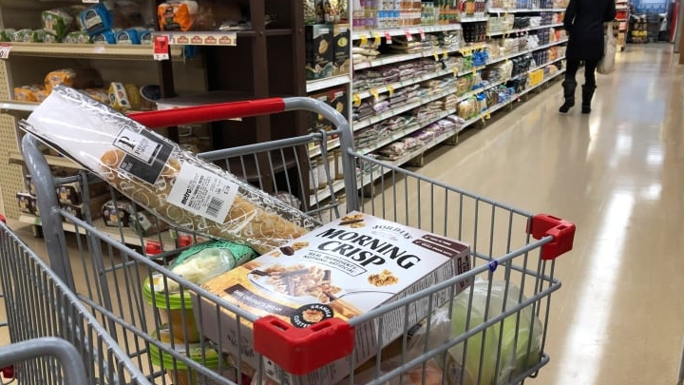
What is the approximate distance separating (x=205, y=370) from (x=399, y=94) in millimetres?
4152

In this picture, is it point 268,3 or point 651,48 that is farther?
point 651,48

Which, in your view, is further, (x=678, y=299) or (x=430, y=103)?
(x=430, y=103)

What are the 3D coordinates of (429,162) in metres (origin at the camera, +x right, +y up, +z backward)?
(0.78, 0.27, -5.30)

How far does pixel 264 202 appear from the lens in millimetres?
1236

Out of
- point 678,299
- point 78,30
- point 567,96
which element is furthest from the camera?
point 567,96

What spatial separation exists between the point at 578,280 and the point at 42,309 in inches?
97.0

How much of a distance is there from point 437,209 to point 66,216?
2.99 metres

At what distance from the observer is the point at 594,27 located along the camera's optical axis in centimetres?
729

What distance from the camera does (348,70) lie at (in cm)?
359

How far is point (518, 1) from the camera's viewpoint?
313 inches

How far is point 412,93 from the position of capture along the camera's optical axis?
5024mm

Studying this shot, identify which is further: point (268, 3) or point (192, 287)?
point (268, 3)

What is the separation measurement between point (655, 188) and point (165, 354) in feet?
13.7

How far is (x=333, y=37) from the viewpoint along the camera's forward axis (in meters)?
3.31

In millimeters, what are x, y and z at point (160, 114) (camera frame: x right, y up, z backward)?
(-376, 161, -1246)

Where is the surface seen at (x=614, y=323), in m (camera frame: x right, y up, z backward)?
(1.13, -0.54, -2.47)

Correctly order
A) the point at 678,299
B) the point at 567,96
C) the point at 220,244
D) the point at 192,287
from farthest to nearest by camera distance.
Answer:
the point at 567,96 > the point at 678,299 > the point at 220,244 > the point at 192,287

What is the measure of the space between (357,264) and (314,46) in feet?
7.59

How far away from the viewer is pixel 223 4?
2800 millimetres

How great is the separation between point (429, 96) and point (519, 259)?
264 cm

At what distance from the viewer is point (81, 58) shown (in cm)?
359

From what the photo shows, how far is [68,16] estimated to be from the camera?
3.27m
